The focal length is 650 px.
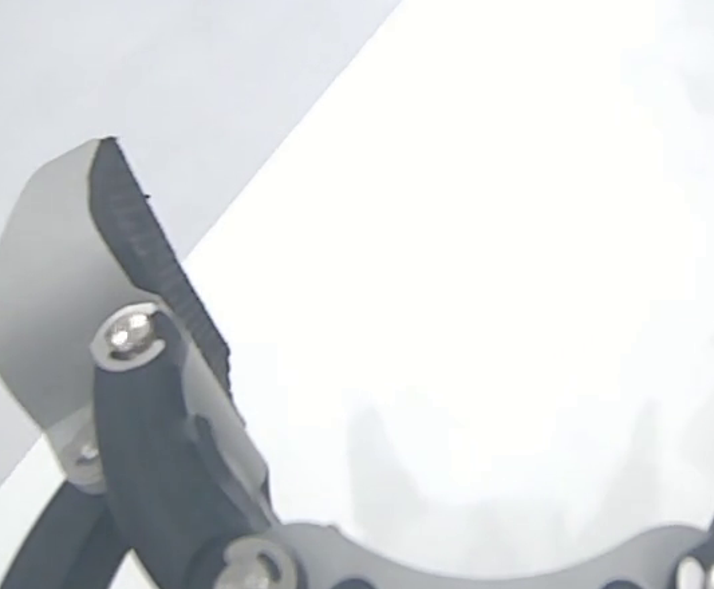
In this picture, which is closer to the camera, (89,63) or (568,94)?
(568,94)

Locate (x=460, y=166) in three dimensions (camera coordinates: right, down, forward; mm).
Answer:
(53, -66, 333)

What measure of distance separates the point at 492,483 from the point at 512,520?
0.01 meters

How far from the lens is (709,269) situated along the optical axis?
0.29m

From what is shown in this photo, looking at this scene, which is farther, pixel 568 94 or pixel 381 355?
pixel 568 94

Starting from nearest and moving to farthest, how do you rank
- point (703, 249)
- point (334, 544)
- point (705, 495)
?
point (334, 544) < point (705, 495) < point (703, 249)

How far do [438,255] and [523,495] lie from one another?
0.11 m

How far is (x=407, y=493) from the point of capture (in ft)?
0.91

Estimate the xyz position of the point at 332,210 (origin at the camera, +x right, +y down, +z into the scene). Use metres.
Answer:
(-0.012, -0.042, 0.331)

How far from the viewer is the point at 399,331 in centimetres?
30.3

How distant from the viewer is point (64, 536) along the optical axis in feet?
0.30

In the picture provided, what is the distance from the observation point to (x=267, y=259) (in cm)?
32.5

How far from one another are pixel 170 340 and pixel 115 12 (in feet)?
4.58

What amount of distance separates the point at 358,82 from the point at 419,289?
0.13m

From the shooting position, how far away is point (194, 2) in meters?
1.27

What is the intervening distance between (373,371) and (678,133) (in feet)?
0.69

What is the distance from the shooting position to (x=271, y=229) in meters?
0.33

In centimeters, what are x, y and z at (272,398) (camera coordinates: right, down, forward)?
(-3.4, 4.3, 29.8)

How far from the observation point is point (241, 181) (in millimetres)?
1084

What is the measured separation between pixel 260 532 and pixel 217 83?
119.3 cm

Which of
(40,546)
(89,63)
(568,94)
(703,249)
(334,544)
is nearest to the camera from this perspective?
(334,544)

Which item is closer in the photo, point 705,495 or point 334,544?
point 334,544

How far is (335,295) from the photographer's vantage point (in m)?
0.31
